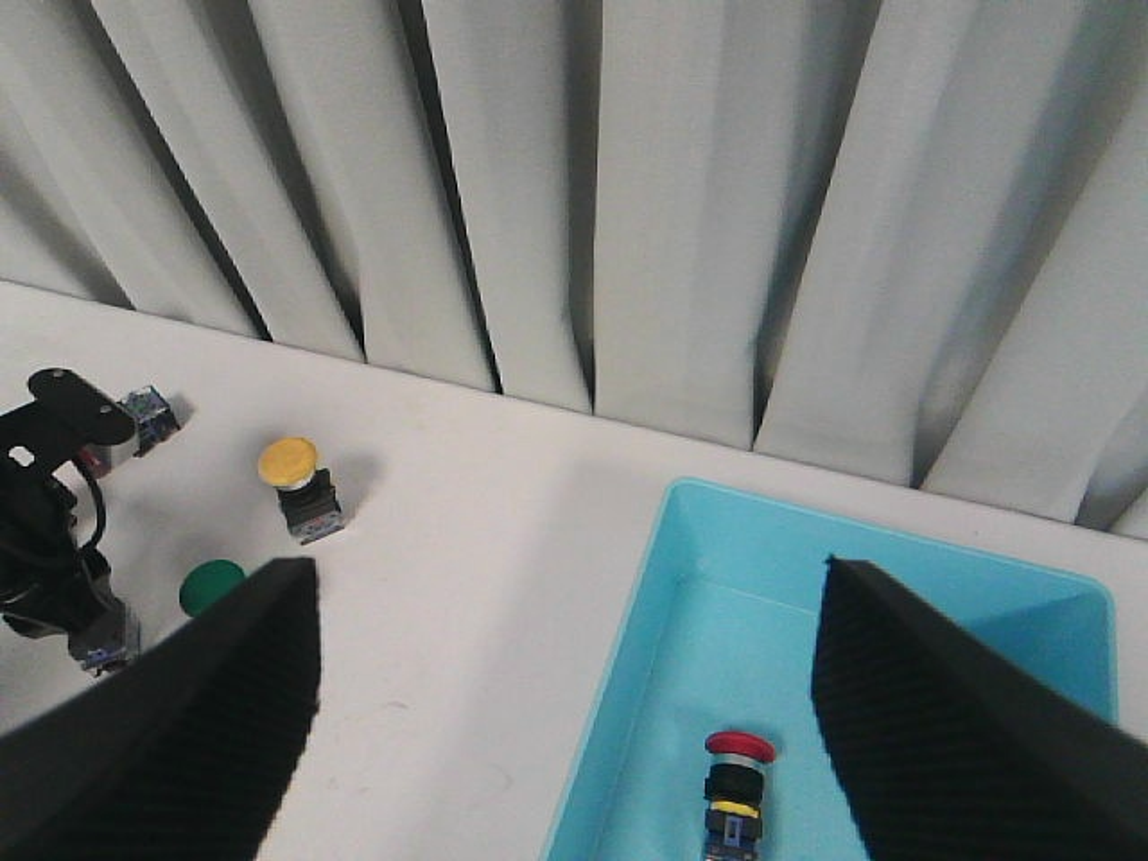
If pixel rows were numbered from the bottom of the photo upward, which of the red-capped button at column 750, row 745 or the yellow button at column 289, row 461 would sit on a lower-numbered row?
[a] the red-capped button
[b] the yellow button

a

If the image were mirrored left to right before planning, on which side, right or left, would the red-capped button at column 750, row 745 appear?
[a] right
[b] left

b

Always grabbing the rightmost remaining item in view, which of the yellow button at column 289, row 461 or the red-capped button at column 750, row 745 gets picked second?
[a] the red-capped button
[b] the yellow button

b

